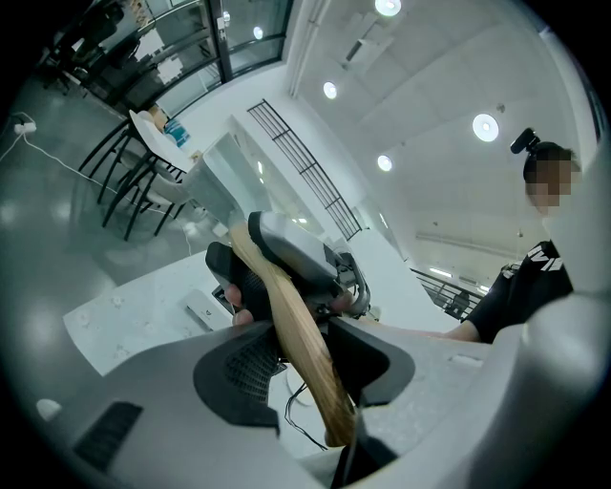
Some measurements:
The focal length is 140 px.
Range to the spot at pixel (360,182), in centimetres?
529.1 cm
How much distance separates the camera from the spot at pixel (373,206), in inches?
230.3 in
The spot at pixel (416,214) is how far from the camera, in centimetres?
515.1 cm
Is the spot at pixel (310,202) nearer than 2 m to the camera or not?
no
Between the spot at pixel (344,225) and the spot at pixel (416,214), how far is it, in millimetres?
3294 mm
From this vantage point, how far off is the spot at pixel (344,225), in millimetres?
5362 mm
